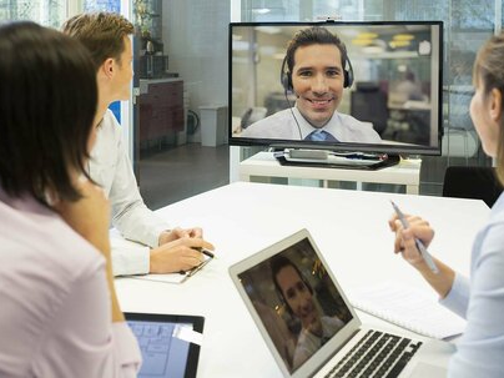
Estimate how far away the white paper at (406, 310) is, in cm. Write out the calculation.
Edge pixels: (352, 289), (462, 331)
Real size: about 26.7 cm
Apparent size = sqrt((462 - 352)^2 + (331 - 289)^2) = 118 px
Focal length: about 740 px
Depth = focal length * real size / apparent size = 740 * 26.7 / 118 = 167.4 cm
